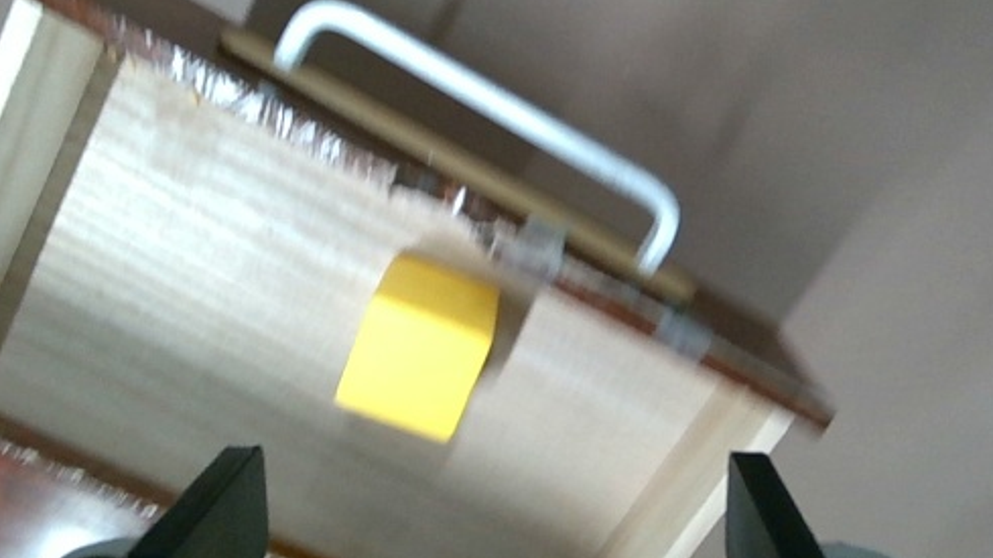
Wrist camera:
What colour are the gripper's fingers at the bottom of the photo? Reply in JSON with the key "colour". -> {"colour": "black"}
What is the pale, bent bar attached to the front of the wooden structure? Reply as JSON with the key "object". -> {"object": "handle"}
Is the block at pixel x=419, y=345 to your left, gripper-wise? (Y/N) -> Y
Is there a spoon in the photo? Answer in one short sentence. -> No, there is no spoon in the photo.
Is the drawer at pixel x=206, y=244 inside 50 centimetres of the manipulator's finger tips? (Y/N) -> Y
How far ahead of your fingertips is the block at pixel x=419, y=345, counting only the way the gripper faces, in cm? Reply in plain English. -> The block at pixel x=419, y=345 lies ahead of the gripper tips, along the gripper axis, by 13.8 centimetres.
